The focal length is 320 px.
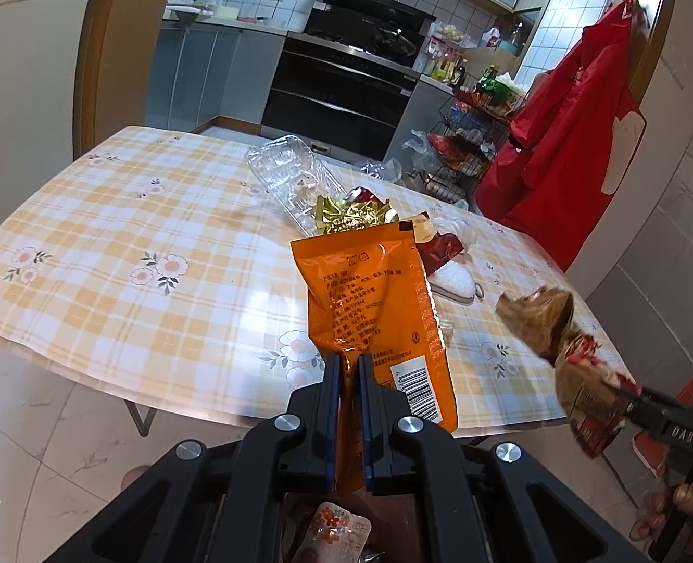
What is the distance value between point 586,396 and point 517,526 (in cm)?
21.4

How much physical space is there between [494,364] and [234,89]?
2225 millimetres

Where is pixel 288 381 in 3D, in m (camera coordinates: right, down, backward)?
(-0.053, 0.091, -0.279)

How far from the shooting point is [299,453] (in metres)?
0.072

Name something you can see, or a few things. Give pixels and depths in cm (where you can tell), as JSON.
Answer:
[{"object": "gold foil wrapper", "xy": [349, 216], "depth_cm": 40.9}, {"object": "clear plastic tray", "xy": [287, 172]}, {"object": "red coat", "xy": [573, 141], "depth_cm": 66.0}, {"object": "orange snack bag", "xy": [375, 308], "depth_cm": 13.5}, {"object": "yellow checked cloth", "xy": [115, 245], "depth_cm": 31.1}]

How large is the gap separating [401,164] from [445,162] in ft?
1.080

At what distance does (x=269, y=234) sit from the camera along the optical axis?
43.1 cm

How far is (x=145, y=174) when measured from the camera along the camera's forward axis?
438 mm

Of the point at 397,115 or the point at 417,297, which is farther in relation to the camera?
the point at 397,115

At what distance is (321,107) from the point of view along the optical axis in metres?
1.916

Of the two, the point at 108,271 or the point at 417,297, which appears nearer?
the point at 417,297

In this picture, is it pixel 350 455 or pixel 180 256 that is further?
pixel 180 256

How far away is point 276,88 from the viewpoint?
1.827 m

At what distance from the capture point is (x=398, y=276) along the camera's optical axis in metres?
0.142

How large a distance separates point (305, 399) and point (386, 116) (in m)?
2.193

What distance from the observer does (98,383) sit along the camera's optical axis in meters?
0.206

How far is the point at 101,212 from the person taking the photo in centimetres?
34.0

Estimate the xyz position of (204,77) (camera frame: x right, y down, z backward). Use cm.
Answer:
(-81.3, -116.7, -143.2)
